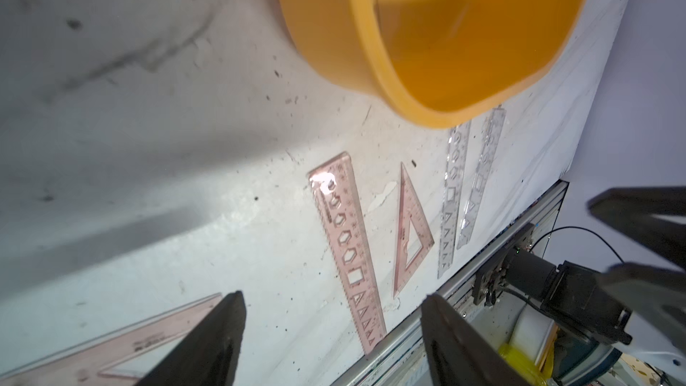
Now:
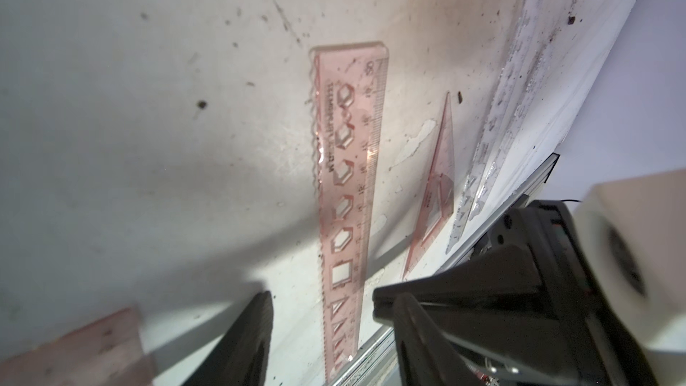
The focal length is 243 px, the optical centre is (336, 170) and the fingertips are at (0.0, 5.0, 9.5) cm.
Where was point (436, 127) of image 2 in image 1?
[398, 185]
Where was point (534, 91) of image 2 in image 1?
[496, 142]
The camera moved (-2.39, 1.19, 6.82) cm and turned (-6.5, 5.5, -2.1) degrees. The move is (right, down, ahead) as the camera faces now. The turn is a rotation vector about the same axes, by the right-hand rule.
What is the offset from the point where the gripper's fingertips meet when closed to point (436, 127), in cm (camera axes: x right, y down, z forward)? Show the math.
In image 1: (398, 185)
Lens distortion: small
With the camera's turn undone = (398, 185) rotated by (6.5, -5.5, 2.1) degrees = (374, 159)
Disparity in x = 374 − 436 = -62 px
Pixels from centre = 374 − 336 = 38 px
Depth = (focal length × move right − pixels from centre × move ahead) ÷ disparity = (243 × (-2.39) − 38 × 6.82) ÷ (-62) = (-580.77 − 259.16) ÷ (-62) = -839.93 ÷ (-62) = 13.5 cm
Right of the camera ≈ 5.6 cm
Down from the camera ≈ -2.2 cm
Offset = (right, down, depth) − fingertips = (5.6, -2.2, 13.5) − (0.0, 5.0, 9.5) = (5.6, -7.2, 4.0) cm
Between the fingers? no
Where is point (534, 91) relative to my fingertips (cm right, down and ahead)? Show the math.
In image 1: (496, 142)
Lens distortion: small
With the camera's turn undone = (496, 142) rotated by (6.5, -5.5, 2.1) degrees = (468, 121)
Disparity in x = 468 − 534 = -66 px
Pixels from centre = 468 − 336 = 132 px
Depth = (focal length × move right − pixels from centre × move ahead) ÷ disparity = (243 × (-2.39) − 132 × 6.82) ÷ (-66) = (-580.77 − 900.24) ÷ (-66) = -1481.01 ÷ (-66) = 22.4 cm
Right of the camera ≈ 18.4 cm
Down from the camera ≈ -6.8 cm
Offset = (right, down, depth) − fingertips = (18.4, -6.8, 22.4) − (0.0, 5.0, 9.5) = (18.4, -11.8, 12.9) cm
Between the fingers? no
